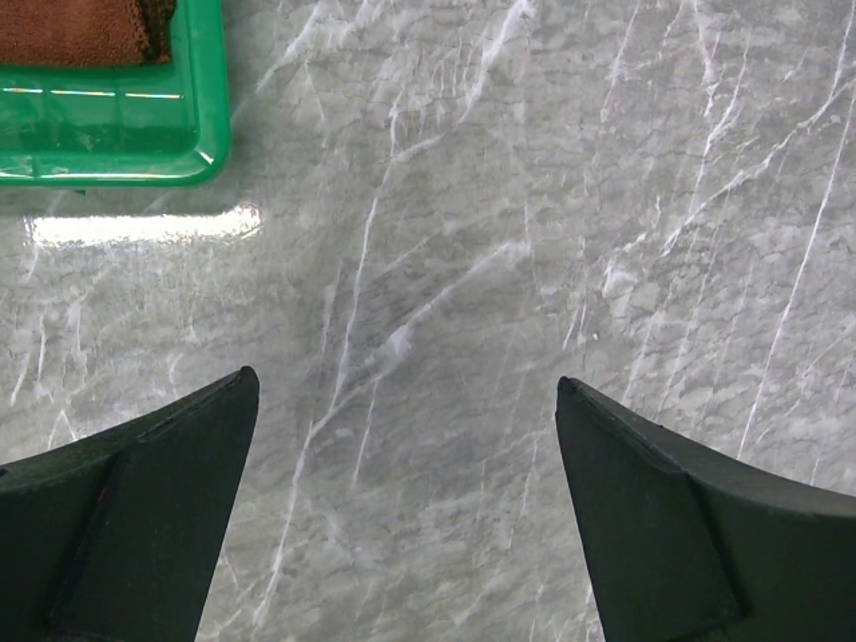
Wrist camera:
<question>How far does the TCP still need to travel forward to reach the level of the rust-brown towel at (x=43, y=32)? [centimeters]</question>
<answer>14.1 cm</answer>
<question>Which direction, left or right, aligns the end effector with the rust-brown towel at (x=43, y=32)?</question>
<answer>left</answer>
